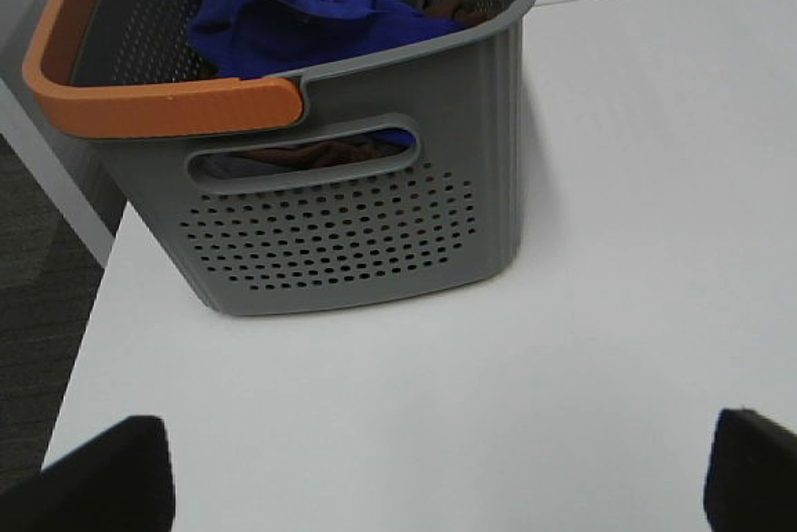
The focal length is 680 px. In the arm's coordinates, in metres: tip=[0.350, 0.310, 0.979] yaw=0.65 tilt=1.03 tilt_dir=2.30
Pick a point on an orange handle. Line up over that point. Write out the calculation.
Orange handle: pixel (228, 104)
Going straight down, the gripper lands: below the picture
Error right in the picture: about -0.103 m
Error up in the picture: about 0.206 m
Picture right, in the arm's axes = (cos(yaw), sin(yaw)) = (cos(0.65), sin(0.65)) = (0.796, 0.605)
Picture up, in the arm's axes = (-sin(yaw), cos(yaw)) = (-0.605, 0.796)
Move = error right * picture right + error up * picture up = -0.103 * (0.796, 0.605) + 0.206 * (-0.605, 0.796) = (-0.207, 0.102) m
Goal = tip + move = (0.350, 0.310) + (-0.207, 0.102) = (0.143, 0.412) m
Distance to move = sqrt((-0.207)^2 + 0.102^2) = 0.231 m
Lined up to begin with (within 0.02 m)? 0.231 >= 0.02, so no
